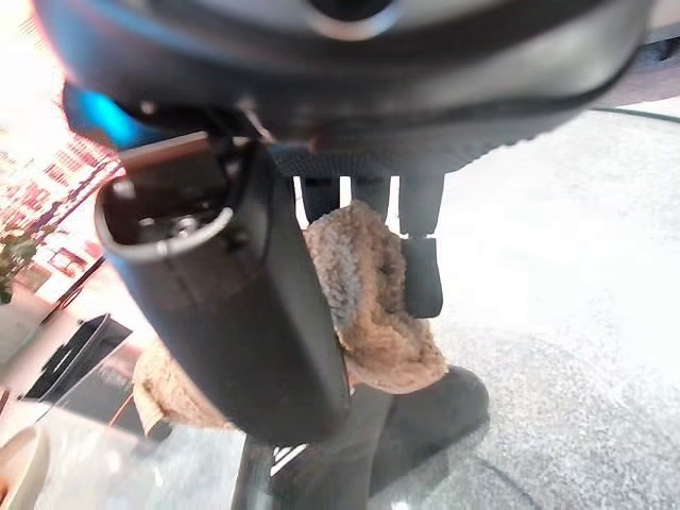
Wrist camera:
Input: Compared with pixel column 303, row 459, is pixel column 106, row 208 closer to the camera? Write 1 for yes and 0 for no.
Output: 1
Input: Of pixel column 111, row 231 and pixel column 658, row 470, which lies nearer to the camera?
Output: pixel column 111, row 231
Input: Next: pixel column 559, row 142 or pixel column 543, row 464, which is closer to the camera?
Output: pixel column 543, row 464
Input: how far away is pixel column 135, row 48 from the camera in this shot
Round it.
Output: about 4 cm
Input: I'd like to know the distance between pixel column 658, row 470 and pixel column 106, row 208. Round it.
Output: about 49 cm
